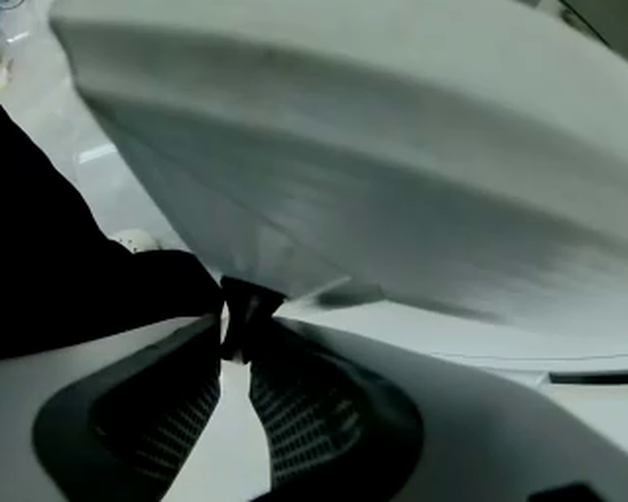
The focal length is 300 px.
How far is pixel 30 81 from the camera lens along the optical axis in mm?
623

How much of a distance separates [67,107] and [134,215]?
0.479 metres

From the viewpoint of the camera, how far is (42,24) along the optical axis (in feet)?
2.186

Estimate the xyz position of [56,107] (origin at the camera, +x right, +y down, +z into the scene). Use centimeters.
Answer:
(-81.1, -42.0, 63.5)

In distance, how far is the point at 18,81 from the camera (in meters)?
0.611

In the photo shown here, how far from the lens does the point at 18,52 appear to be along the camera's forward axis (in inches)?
24.54

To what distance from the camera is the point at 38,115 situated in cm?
61.6

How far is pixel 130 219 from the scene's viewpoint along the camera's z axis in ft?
2.078

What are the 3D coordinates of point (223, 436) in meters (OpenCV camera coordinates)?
(-0.163, 0.389, 0.579)

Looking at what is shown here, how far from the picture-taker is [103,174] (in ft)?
2.089

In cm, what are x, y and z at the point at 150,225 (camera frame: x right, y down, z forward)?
(-38.6, -4.7, 64.2)

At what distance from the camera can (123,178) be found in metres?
0.647

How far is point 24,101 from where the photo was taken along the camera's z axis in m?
0.610
